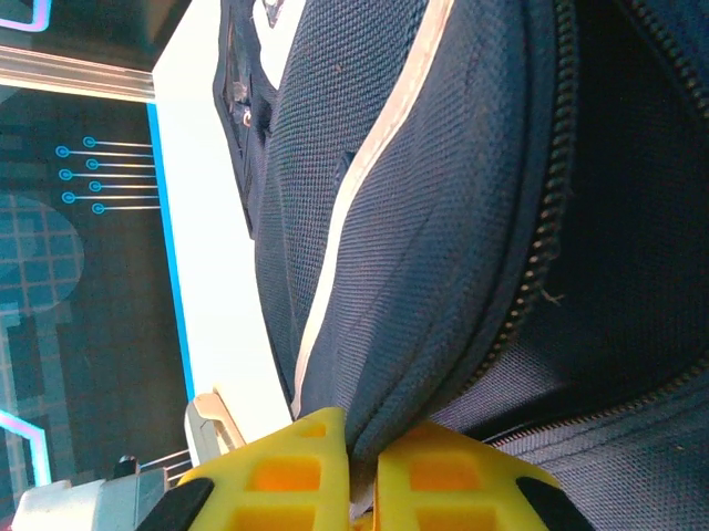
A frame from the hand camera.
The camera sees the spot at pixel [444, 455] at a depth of 3 in.
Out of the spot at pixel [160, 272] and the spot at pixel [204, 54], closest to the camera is the spot at pixel [204, 54].
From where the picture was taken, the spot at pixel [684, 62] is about 3 in away.
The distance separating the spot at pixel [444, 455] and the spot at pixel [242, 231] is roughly 18 in.
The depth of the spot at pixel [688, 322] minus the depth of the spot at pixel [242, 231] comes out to -17 in.
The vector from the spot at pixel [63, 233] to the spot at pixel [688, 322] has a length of 31 in.
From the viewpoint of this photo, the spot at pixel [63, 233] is 26 in away.
